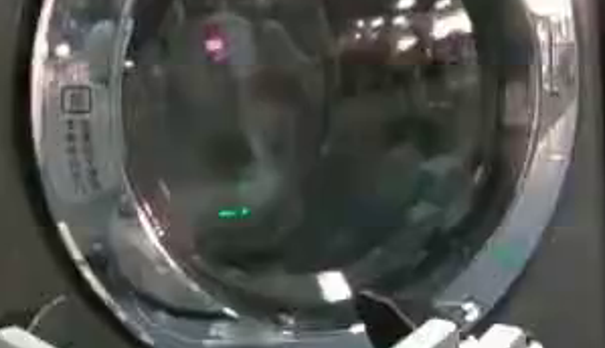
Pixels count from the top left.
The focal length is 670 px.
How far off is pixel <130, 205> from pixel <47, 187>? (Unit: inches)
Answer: ~2.9 inches
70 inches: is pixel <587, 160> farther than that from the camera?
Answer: No
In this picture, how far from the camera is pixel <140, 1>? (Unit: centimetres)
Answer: ~56.5 centimetres
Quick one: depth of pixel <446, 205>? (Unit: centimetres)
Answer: ~74.0 centimetres
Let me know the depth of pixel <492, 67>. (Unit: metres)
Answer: ~0.732 metres
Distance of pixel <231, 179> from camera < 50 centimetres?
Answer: No
